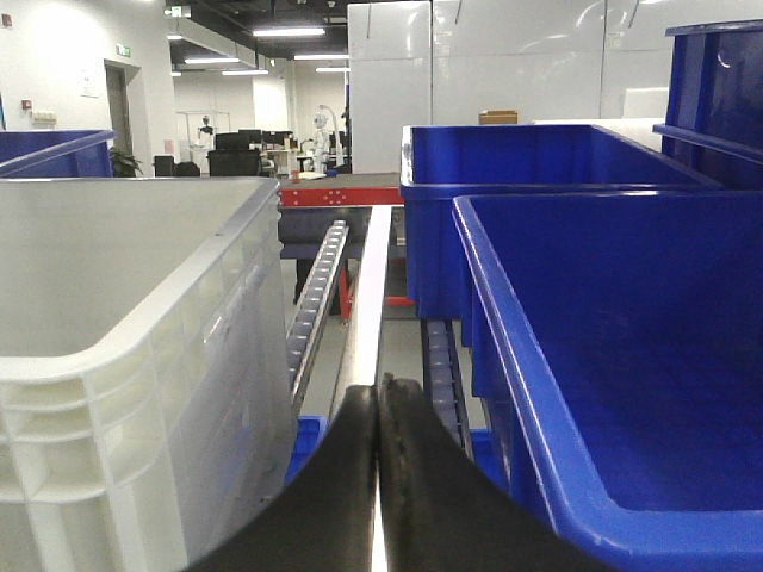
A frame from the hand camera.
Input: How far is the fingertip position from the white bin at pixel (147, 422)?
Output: I estimate 14 cm.
